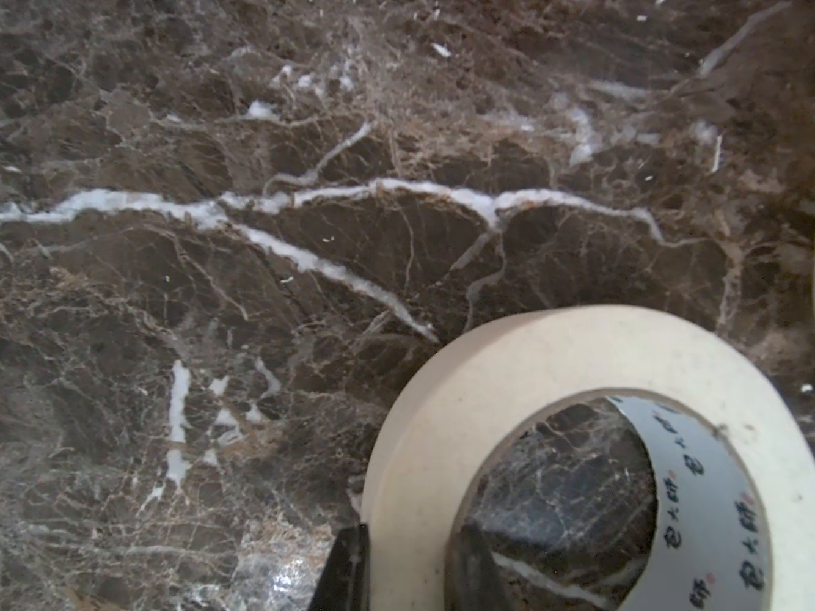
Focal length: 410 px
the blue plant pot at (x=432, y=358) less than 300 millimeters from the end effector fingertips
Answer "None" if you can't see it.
None
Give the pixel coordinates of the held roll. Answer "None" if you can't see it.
(x=586, y=353)
